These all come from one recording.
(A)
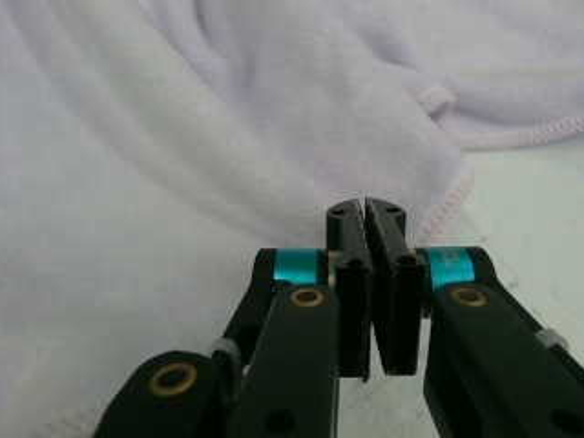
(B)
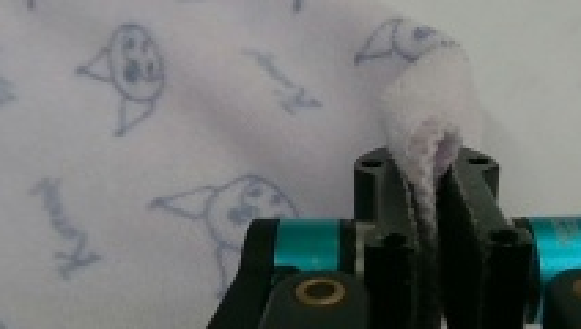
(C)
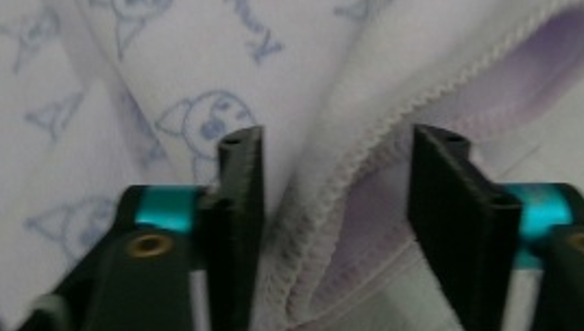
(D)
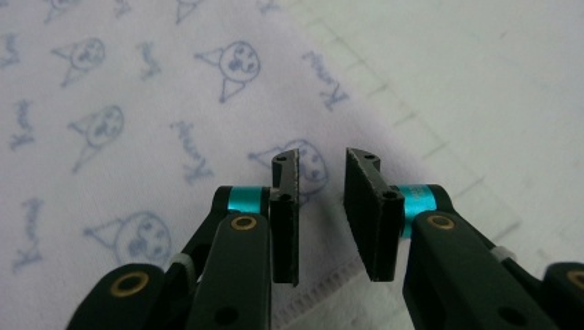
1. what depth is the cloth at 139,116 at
5.5 inches
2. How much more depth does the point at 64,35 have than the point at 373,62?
1.1 inches
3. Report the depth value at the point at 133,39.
6.7 inches
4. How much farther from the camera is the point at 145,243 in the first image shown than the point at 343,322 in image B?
3.2 inches
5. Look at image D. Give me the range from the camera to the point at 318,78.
5.7 inches
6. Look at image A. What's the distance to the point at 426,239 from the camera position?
5.3 inches
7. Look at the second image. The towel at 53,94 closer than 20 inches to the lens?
yes
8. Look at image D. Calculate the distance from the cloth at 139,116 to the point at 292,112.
2.8 inches
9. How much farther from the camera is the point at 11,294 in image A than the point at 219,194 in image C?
2.4 inches
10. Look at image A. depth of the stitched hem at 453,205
5.4 inches
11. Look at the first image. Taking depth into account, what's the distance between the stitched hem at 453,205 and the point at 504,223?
1.1 inches
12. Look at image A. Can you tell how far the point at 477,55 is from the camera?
7.4 inches
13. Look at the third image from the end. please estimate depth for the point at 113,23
6.7 inches
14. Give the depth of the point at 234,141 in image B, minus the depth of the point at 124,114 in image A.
-0.9 inches
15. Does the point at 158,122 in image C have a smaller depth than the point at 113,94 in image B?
yes
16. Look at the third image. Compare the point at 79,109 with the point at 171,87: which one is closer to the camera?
the point at 171,87
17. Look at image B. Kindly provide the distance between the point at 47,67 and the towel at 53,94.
0.4 inches
